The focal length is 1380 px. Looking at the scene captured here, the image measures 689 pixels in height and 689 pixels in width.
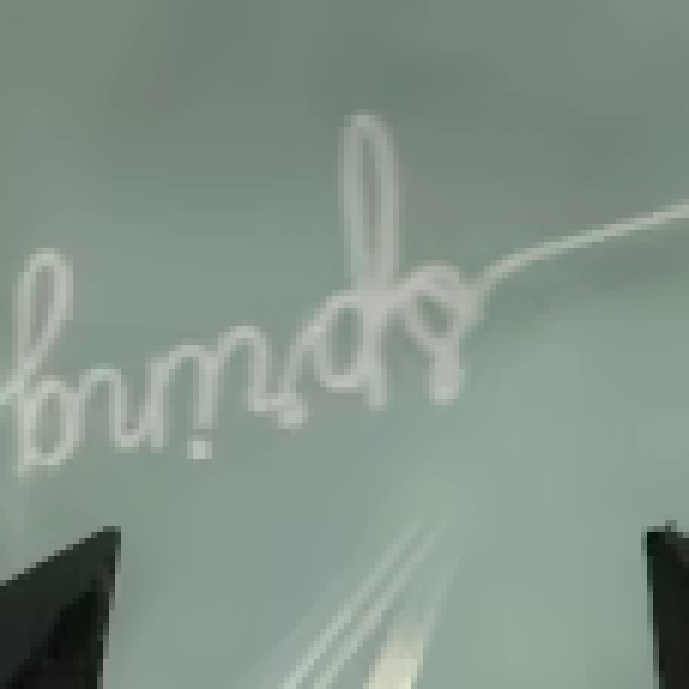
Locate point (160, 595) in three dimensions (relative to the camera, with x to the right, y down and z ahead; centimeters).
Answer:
(-3.3, 4.5, 25.1)

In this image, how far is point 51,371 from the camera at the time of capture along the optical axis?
0.243 metres

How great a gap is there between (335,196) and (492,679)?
0.082 metres

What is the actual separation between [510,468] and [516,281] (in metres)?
0.030

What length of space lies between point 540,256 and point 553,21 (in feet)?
0.109

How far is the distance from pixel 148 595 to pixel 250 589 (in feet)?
0.074

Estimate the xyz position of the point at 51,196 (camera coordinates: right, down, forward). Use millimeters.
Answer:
(-49, -25, 231)

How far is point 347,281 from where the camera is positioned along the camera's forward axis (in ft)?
0.695

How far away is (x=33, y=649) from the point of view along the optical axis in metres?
0.160

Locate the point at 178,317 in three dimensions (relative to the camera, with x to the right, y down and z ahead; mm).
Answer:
(-27, -4, 228)

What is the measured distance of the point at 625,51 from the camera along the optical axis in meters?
0.181

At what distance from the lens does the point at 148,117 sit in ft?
0.714

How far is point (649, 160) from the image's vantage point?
184mm

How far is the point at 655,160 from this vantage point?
0.184 m

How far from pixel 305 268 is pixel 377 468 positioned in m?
0.034

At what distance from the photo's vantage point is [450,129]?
0.196 metres

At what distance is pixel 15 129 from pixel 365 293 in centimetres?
6.7

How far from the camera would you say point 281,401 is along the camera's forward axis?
0.736 feet
